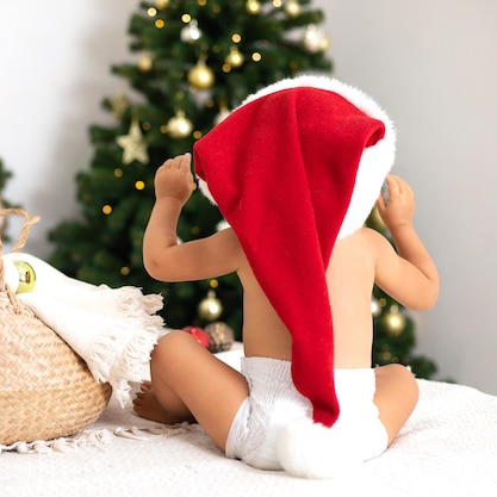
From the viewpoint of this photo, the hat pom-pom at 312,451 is 60 in away.
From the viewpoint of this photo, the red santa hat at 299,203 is 63 in away.
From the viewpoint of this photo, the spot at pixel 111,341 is 66 in away.
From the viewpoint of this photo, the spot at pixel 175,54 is 110 in away.
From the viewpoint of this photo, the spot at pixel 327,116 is 64 in away.
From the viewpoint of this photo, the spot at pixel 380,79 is 118 in away.
